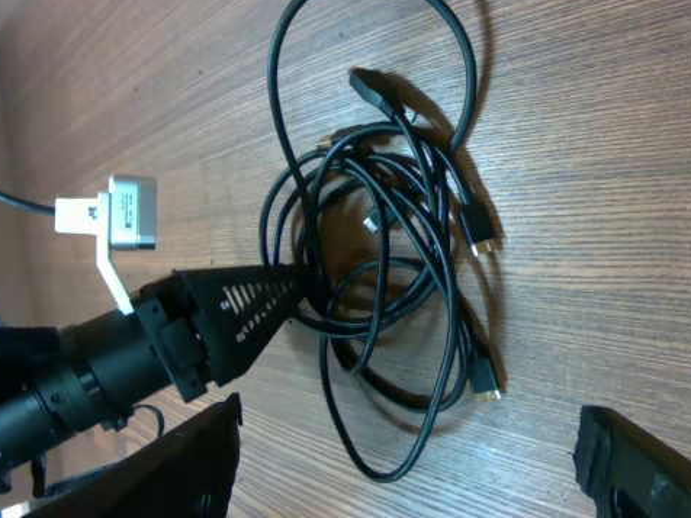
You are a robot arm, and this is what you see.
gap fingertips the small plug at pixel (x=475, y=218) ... 16.5 centimeters.
